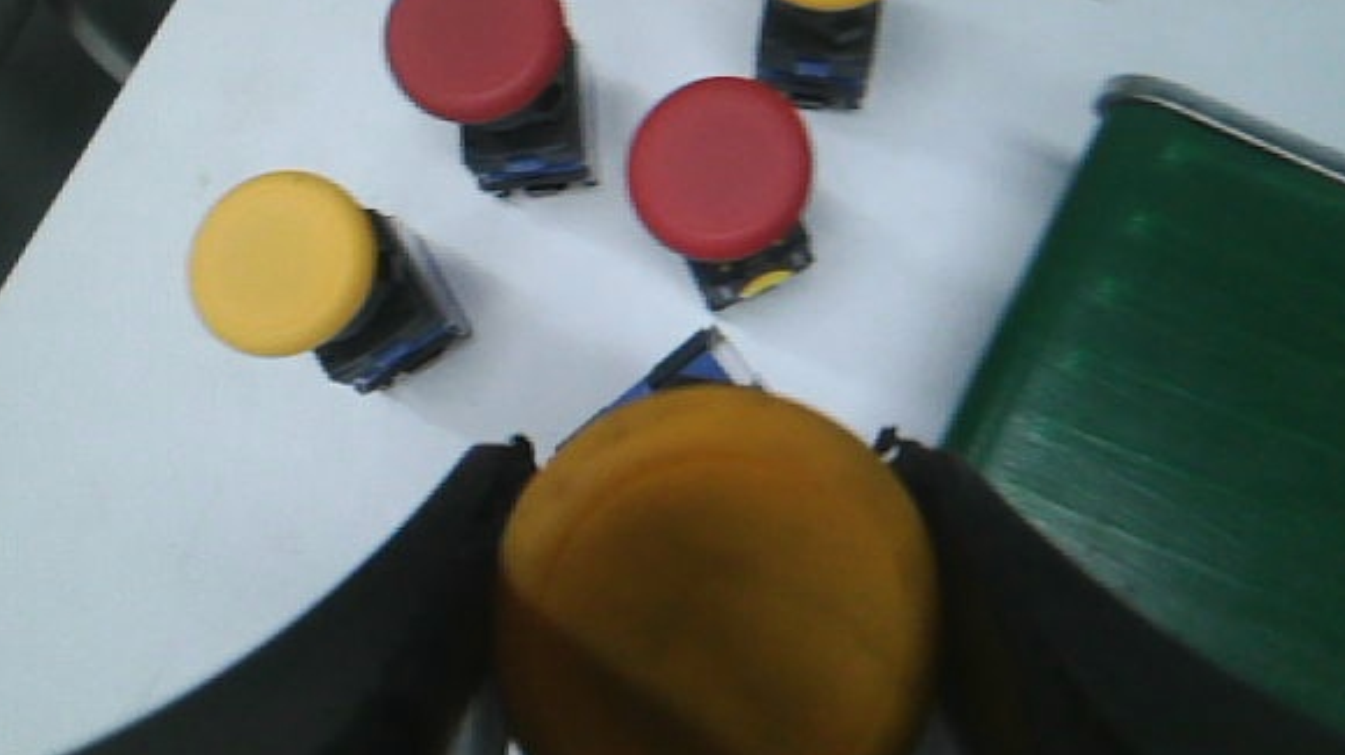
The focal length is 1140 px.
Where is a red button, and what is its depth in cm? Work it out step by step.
Position in the image: (477, 24)
Edges: (391, 62), (561, 6)
Apparent size = √((561 − 391)² + (62 − 6)²) = 179 px
Real size ≈ 3.7 cm
Distance from the camera = focal length × real size / apparent size = 1140 × 3.7 / 179 = 23.6 cm
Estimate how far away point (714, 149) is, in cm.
23.0
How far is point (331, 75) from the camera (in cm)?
31.9
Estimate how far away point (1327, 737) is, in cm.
7.0
